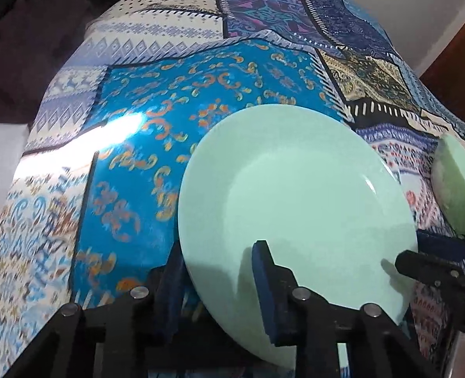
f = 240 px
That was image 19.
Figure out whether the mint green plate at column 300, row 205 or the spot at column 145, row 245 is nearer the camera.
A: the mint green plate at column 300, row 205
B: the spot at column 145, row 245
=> B
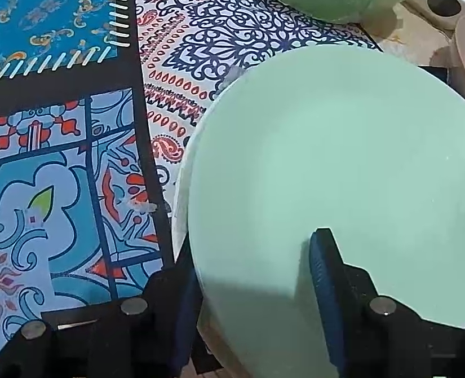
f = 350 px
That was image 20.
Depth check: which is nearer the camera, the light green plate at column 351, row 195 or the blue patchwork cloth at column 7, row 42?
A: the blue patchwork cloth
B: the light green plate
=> B
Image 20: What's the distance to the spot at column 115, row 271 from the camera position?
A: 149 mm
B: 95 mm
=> A
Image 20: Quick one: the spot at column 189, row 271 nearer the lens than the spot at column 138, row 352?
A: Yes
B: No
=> B
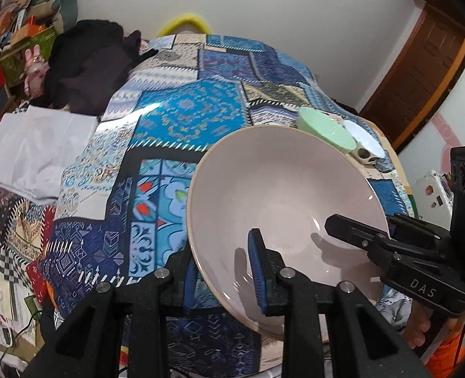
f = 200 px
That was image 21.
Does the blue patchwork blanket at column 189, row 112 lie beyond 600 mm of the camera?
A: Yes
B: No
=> B
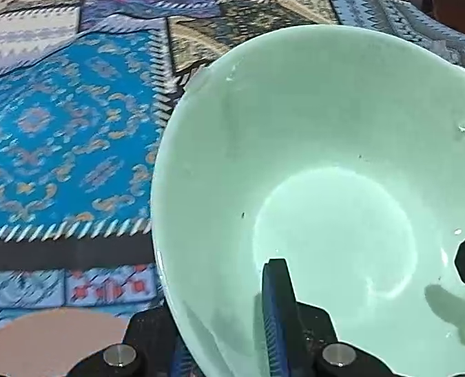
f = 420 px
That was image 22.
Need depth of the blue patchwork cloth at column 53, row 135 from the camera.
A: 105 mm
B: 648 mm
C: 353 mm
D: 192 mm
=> C
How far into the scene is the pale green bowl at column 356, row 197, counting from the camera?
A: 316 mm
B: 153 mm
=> B
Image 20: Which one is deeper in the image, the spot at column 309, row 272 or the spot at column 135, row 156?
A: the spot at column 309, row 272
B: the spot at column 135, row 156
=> B
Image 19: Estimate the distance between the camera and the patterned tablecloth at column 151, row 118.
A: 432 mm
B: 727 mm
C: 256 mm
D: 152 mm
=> D
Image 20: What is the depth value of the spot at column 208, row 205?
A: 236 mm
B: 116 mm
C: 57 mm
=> B
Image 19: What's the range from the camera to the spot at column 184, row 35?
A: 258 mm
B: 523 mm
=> A
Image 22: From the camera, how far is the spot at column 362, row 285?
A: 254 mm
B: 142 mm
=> B
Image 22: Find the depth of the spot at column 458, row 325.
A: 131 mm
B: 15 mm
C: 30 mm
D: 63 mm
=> A
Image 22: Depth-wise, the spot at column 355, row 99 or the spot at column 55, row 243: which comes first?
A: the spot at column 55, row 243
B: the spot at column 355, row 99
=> B
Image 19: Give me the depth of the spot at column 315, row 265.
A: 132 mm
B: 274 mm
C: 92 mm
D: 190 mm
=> A
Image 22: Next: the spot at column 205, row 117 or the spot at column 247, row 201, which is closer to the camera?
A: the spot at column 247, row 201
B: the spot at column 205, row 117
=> B
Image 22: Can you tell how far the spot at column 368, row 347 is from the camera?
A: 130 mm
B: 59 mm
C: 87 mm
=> A
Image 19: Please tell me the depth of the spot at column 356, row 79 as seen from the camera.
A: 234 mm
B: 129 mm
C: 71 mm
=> A
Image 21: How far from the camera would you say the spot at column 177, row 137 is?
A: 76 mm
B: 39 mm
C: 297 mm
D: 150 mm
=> C
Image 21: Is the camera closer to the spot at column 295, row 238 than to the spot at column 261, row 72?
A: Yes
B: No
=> A
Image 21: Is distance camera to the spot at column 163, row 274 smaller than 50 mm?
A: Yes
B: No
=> B
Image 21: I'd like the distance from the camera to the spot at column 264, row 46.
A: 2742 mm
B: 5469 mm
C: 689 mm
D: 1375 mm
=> C
